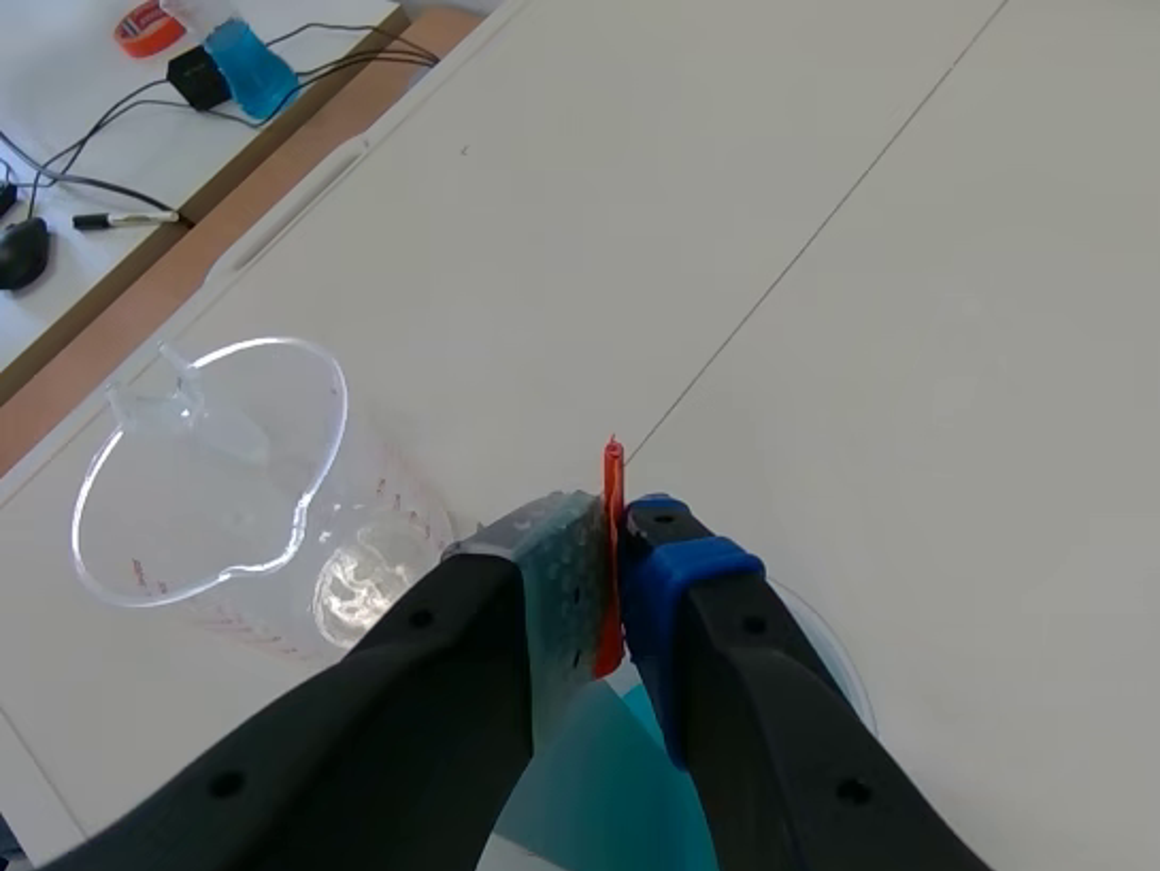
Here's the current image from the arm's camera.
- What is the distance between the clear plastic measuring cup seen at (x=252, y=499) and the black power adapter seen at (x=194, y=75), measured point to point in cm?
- Straight line: 85.3 cm.
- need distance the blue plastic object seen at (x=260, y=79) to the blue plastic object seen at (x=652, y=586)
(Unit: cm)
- My estimate is 100.5 cm.
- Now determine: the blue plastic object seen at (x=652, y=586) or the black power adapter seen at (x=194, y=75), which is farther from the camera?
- The black power adapter is the more distant one.
